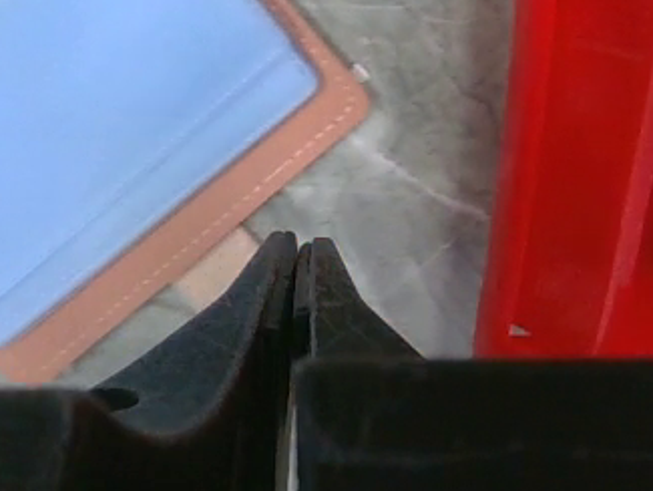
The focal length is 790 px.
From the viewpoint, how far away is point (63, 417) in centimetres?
3.4

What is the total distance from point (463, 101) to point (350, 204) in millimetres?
34

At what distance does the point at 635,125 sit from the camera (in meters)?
0.130

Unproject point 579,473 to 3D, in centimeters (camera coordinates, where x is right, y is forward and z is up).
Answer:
(1.0, 3.3, -0.9)

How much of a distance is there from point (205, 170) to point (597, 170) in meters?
0.077

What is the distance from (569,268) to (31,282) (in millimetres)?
111

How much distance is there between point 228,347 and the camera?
0.302 feet

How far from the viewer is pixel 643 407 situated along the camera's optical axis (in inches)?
1.34

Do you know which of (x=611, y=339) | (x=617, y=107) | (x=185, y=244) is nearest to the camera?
(x=617, y=107)

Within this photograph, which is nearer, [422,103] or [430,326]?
[422,103]

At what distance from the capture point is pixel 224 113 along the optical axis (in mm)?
158

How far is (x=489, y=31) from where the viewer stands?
0.539ft

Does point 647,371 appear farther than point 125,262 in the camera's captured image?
No

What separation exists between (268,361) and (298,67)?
3.29 inches

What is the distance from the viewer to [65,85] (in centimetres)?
15.1

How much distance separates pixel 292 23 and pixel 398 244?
58 millimetres

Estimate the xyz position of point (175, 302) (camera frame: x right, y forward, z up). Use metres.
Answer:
(-0.035, 0.187, -0.013)

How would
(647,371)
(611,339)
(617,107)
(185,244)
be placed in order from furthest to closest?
(185,244), (611,339), (617,107), (647,371)

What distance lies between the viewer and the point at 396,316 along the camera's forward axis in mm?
196

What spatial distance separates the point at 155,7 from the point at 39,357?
8.7 centimetres

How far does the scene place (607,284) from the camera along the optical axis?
145 millimetres

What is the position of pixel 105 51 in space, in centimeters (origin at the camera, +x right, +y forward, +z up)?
(-4.2, 14.8, 3.7)

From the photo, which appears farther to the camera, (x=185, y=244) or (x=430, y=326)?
(x=430, y=326)
